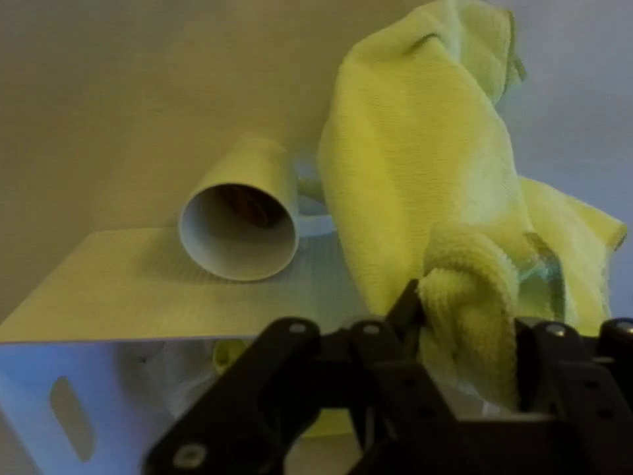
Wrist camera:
Input: what depth is the spot at x=99, y=182 at
(Unit: millimetres) Roughly is fine. Don't use digits.
Output: four hundred forty millimetres
Input: what depth is the spot at x=203, y=218 at
(Unit: millimetres) Roughly is fine. Don't use digits.
Output: three hundred seventy-one millimetres
Input: what depth is the spot at x=27, y=344 at
(Unit: millimetres) Roughly is fine. Don't use digits.
Output: three hundred twenty-seven millimetres
Input: what depth is the spot at x=318, y=284 at
(Unit: millimetres) Roughly is fine. Don't use digits.
Output: three hundred fifty-two millimetres
Input: what depth is the spot at x=78, y=369 at
(Unit: millimetres) Roughly is fine. Don't use digits.
Output: four hundred eighty millimetres
Input: what depth is the spot at x=107, y=181 at
(Unit: millimetres) Roughly is fine. Don't use digits.
Output: four hundred thirty-nine millimetres
